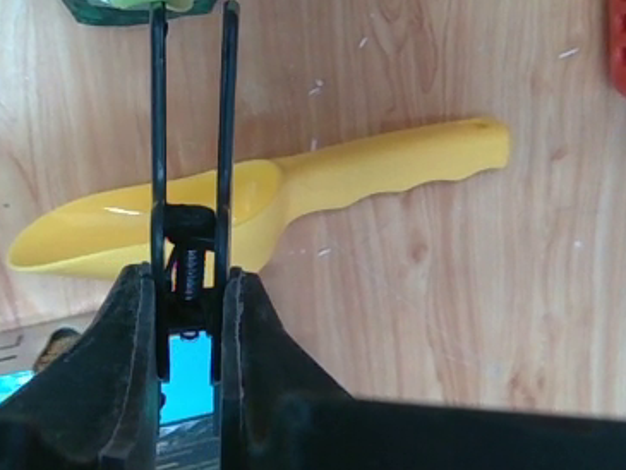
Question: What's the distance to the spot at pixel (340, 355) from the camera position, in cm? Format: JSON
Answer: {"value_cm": 39.3}

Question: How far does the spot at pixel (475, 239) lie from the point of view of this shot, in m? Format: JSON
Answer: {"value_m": 0.393}

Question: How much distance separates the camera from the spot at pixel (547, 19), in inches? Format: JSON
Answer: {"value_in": 14.4}

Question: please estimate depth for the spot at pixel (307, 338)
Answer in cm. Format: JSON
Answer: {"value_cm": 38.5}

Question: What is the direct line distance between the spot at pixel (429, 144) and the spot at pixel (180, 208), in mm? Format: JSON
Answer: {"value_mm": 219}

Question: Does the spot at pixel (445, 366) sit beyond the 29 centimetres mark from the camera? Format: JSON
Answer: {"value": true}

